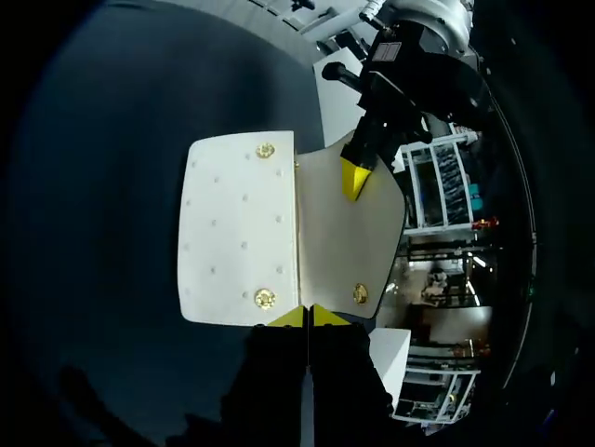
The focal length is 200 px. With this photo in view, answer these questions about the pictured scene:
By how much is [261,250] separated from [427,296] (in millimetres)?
3831

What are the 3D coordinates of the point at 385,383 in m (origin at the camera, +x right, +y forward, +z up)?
(0.186, 0.338, -0.364)

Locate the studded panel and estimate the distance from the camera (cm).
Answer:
(236,232), 18.9 cm

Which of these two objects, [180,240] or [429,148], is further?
[429,148]

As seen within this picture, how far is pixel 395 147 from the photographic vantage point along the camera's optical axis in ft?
0.574

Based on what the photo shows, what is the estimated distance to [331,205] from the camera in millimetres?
210

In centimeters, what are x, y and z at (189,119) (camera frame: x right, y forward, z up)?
(-17.1, 21.3, 16.0)

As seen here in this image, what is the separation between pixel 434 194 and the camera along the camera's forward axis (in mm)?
2155

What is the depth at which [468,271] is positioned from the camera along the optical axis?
250.2 cm

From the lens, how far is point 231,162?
0.657ft

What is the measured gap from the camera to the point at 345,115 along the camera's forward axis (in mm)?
430

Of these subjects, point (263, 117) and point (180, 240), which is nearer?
point (180, 240)

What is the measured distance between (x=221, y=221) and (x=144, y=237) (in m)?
0.103

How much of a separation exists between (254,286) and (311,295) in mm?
72

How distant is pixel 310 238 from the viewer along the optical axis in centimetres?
22.3

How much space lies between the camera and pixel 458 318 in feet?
7.751

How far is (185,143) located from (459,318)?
12.554 ft

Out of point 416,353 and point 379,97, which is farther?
point 416,353
